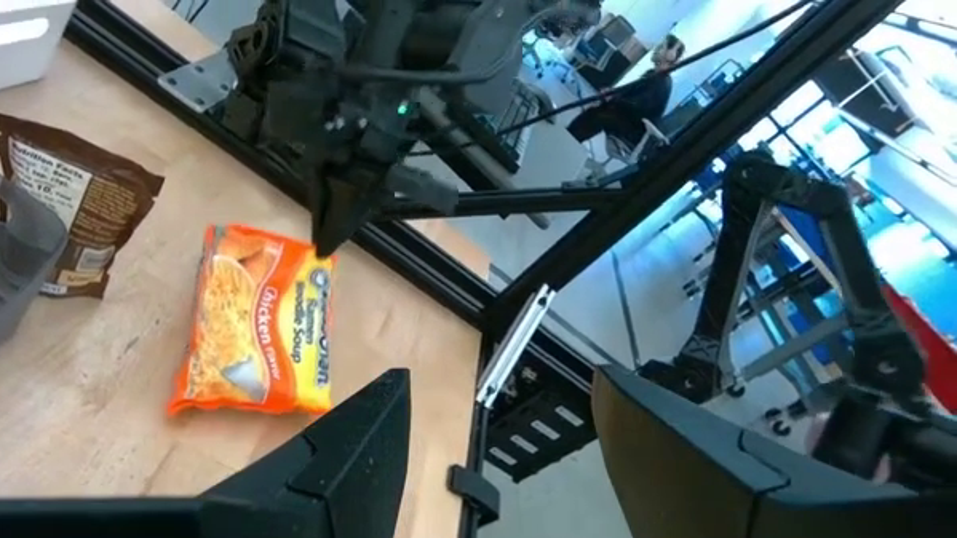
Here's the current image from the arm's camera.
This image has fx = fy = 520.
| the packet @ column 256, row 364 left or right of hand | left |
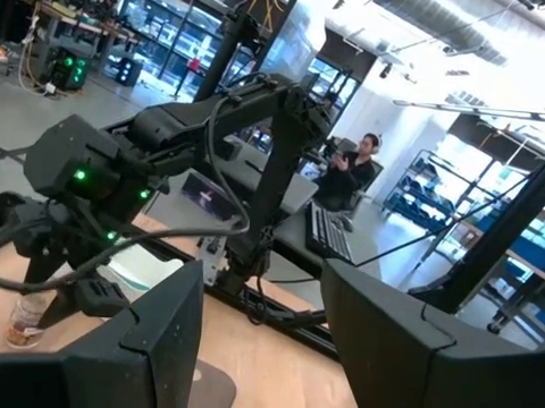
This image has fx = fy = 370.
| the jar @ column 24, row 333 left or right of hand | left |
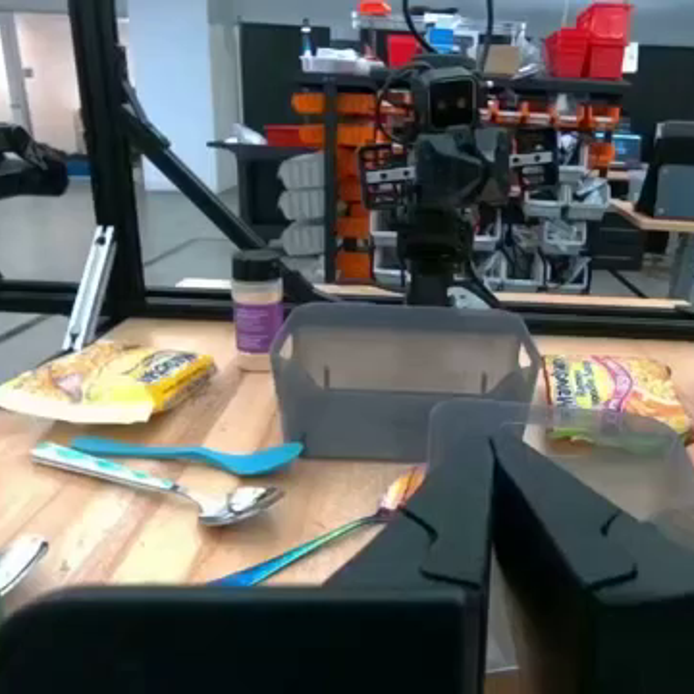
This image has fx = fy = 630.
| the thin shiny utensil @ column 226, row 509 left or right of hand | left |
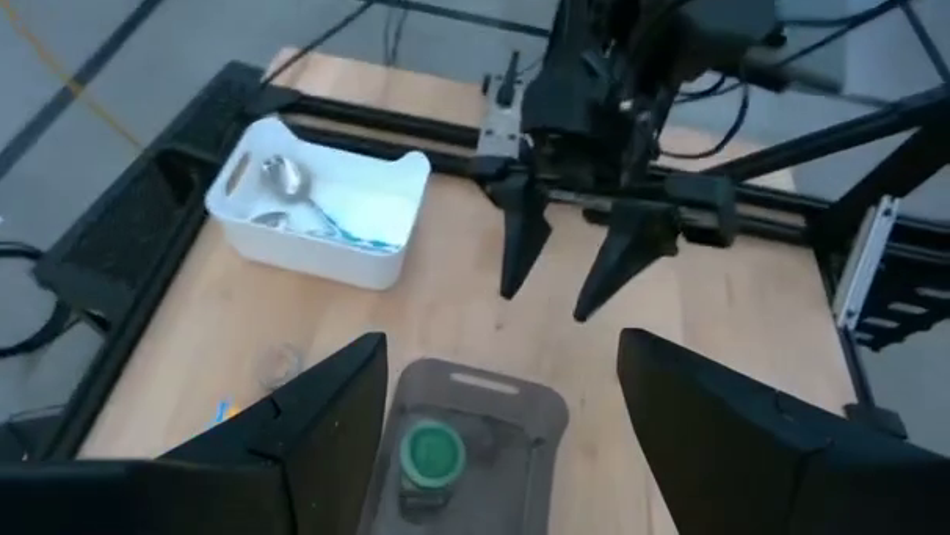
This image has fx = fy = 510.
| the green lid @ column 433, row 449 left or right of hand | left |
